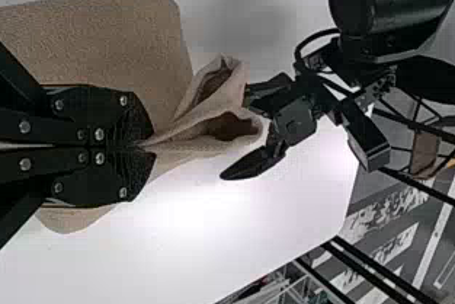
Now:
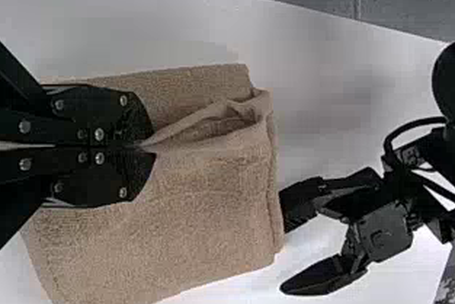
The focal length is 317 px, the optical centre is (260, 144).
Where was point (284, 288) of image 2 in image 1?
[223, 176]
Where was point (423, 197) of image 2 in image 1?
[322, 92]
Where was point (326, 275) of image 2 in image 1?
[254, 162]
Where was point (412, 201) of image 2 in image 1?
[314, 96]
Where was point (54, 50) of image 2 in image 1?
out of view
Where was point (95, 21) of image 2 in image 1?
out of view
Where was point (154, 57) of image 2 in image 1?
out of view
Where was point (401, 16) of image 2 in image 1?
out of view
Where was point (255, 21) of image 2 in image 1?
out of view
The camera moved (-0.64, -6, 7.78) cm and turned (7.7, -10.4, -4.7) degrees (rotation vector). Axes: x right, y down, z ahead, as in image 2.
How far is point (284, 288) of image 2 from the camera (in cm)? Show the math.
Same point in image 1: (223, 176)
Lens distortion: small
Without the rotation = (223, 176) rotated by (-7.7, 10.4, 4.7) degrees = (276, 219)
Parallax in y = 219 - 288 = -69 px
Pixels from centre = 219 - 144 = 75 px
Depth = (focal length × move down - pixels from centre × move ahead) / parallax = (317 × (-6) - 75 × 7.78) / (-69) = (-1902 - 583.5) / (-69) = -2485.5 / (-69) = 36.0 cm
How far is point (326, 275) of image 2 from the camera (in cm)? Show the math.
Same point in image 1: (254, 162)
Lens distortion: small
Without the rotation = (254, 162) rotated by (-7.7, 10.4, 4.7) degrees = (309, 208)
Parallax in y = 208 - 275 = -67 px
Pixels from centre = 208 - 144 = 64 px
Depth = (focal length × move down - pixels from centre × move ahead) / parallax = (317 × (-6) - 64 × 7.78) / (-67) = (-1902 - 497.92) / (-67) = -2399.92 / (-67) = 35.8 cm
